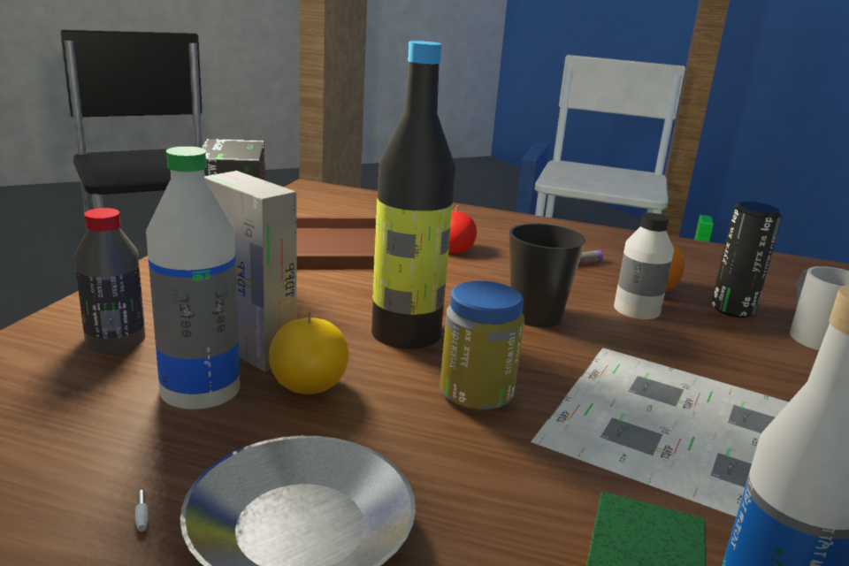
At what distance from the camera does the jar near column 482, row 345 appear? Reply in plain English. Roughly 24.7in from the viewpoint.
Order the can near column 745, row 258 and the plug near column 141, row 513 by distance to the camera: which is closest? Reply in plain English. The plug, it seems.
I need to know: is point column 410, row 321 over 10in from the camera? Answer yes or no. yes
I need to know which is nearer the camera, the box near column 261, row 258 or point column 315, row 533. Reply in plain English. Point column 315, row 533 is closer to the camera.
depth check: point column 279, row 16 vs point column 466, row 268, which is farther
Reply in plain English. Point column 279, row 16 is more distant.
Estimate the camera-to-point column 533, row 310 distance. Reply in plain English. Maybe 32.3in.
